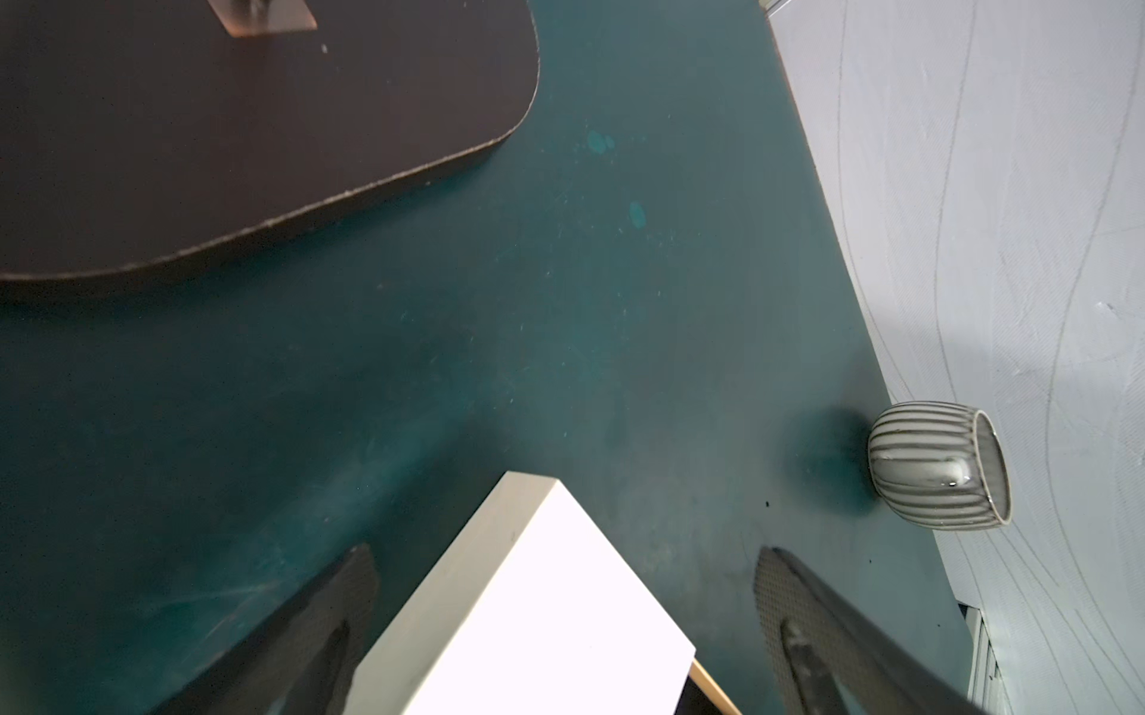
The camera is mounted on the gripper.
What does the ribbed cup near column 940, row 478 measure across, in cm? Something like 11.3 centimetres.
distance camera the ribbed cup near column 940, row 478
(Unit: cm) Maybe 29.8 centimetres.
